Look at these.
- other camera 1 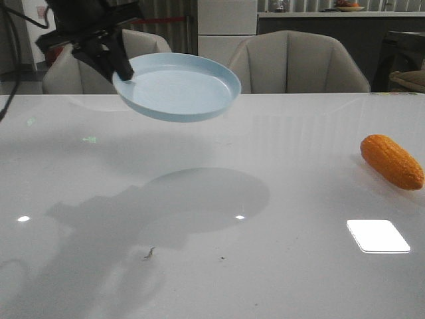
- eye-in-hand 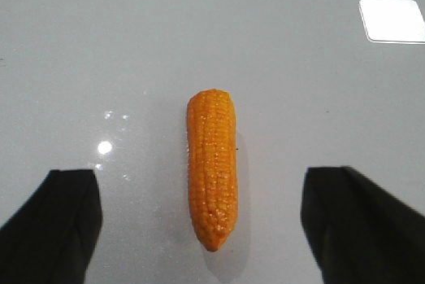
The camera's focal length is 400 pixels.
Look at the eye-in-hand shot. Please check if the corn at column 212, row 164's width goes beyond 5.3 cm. no
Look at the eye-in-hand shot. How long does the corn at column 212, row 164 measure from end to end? 13.4 cm
